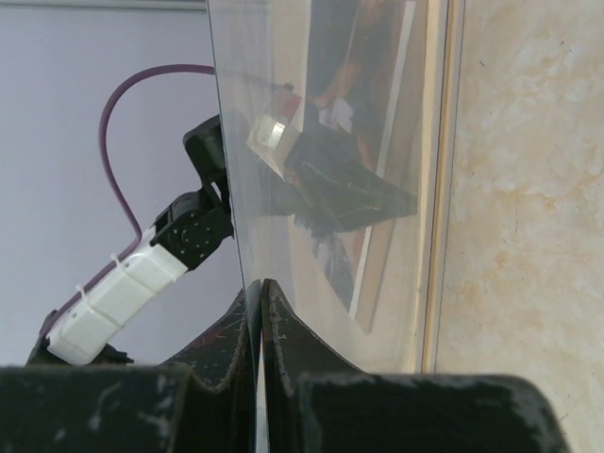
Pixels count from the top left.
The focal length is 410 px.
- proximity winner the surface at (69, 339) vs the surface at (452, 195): the surface at (452, 195)
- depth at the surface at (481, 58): 32.4 centimetres
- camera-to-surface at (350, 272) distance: 42.9 centimetres
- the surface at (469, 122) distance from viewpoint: 34.3 centimetres
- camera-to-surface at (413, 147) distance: 40.0 centimetres
